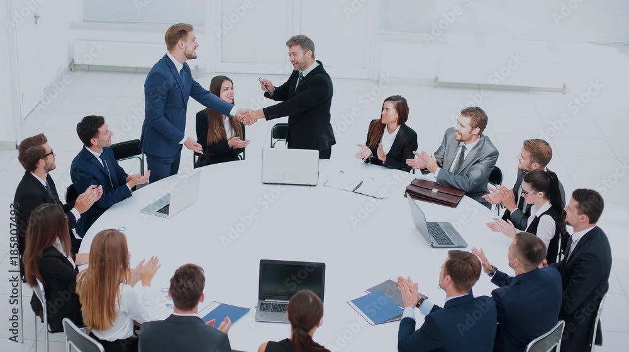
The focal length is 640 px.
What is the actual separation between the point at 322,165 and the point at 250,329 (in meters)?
2.30

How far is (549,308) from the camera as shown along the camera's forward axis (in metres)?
3.25

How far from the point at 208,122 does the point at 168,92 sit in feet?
1.97

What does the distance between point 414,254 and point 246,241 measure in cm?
104

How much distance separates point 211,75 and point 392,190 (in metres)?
5.67

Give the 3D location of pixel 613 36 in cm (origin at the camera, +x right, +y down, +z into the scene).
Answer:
(446, -207, 950)

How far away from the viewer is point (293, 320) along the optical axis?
108 inches

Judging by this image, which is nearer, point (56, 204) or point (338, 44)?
point (56, 204)

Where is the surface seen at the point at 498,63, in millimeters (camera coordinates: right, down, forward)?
(2736, -1674, 9484)

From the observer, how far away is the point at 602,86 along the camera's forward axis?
968 cm

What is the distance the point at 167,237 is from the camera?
157 inches

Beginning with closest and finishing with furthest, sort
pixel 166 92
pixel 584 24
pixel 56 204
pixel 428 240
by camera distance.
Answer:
pixel 56 204 < pixel 428 240 < pixel 166 92 < pixel 584 24

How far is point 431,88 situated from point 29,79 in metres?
5.58

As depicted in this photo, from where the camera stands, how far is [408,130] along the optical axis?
17.4 ft

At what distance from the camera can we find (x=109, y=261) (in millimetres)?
3117

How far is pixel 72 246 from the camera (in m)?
4.22

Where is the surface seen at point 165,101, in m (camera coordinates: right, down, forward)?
(-1.17, -0.58, 5.02)

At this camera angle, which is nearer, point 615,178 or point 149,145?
point 149,145

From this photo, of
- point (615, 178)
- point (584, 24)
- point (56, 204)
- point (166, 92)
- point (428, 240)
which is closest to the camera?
point (56, 204)

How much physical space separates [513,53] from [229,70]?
432 cm

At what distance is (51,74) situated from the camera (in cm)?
865

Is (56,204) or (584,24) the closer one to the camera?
(56,204)

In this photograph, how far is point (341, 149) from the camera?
7.45 metres
